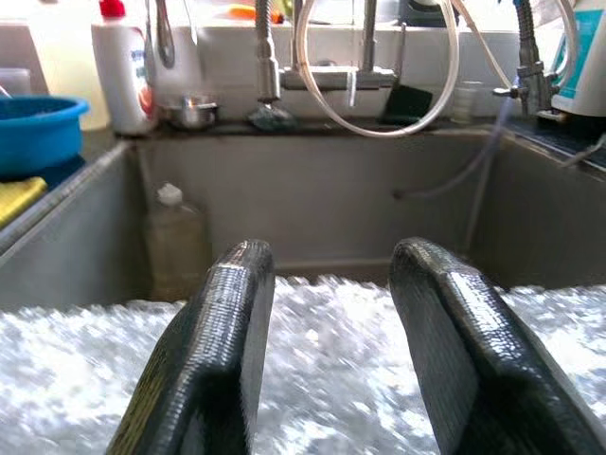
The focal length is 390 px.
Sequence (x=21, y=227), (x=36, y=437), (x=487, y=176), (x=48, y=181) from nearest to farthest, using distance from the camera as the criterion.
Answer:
(x=36, y=437)
(x=21, y=227)
(x=48, y=181)
(x=487, y=176)

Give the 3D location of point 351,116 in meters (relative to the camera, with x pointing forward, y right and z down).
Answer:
(0.589, 0.071, -0.171)

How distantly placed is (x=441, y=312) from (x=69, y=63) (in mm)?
580

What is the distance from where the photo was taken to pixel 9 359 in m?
0.14

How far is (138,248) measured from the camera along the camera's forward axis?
0.49 meters

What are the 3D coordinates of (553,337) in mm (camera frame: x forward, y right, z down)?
(145, 96, 44)

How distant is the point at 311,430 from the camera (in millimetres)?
111

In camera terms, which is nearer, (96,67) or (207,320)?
(207,320)

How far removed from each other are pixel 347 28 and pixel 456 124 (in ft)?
0.72

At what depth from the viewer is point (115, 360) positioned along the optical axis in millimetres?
136

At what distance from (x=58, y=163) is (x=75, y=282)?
13.4 centimetres

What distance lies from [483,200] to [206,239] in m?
0.44

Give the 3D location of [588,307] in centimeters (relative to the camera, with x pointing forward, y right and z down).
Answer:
(16.1, 12.2, 3.5)

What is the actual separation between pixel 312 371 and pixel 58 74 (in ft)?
1.80

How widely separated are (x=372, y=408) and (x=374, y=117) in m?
0.54

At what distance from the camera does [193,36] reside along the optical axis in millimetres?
516

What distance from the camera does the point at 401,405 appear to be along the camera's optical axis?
11.8 centimetres

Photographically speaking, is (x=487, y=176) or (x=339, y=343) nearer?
(x=339, y=343)

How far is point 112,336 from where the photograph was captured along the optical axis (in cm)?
14.4

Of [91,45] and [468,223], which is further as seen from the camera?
[468,223]

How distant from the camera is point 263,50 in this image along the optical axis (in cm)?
34.5

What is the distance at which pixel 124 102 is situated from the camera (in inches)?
19.02

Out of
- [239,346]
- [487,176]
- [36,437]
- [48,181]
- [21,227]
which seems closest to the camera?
[239,346]
